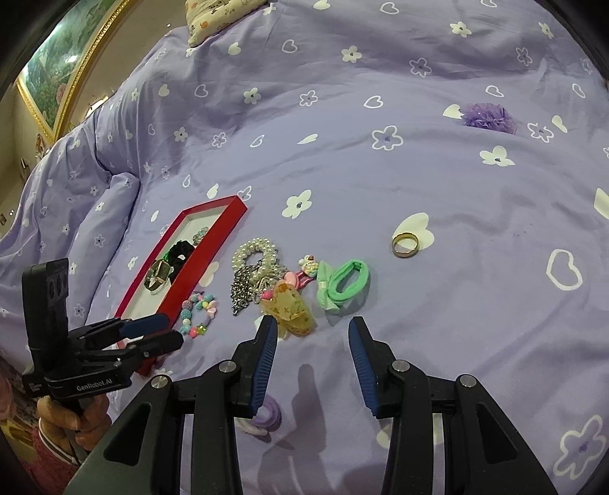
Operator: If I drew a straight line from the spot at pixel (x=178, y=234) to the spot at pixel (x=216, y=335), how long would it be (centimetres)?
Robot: Roughly 31.6 cm.
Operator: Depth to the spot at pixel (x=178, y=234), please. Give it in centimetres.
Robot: Maybe 43.5 cm.
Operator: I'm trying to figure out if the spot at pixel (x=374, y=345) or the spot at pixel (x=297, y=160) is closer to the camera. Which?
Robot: I'd say the spot at pixel (x=374, y=345).
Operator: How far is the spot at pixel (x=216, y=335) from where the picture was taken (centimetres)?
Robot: The camera is 21.1 cm from the spot at pixel (x=216, y=335).
